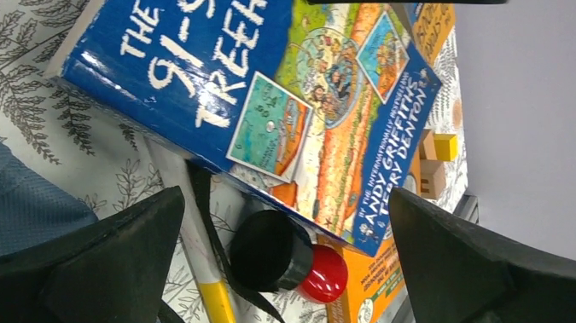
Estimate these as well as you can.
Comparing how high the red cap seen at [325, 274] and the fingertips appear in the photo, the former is lower.
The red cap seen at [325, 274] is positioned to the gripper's right.
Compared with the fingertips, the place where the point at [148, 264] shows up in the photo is lower.
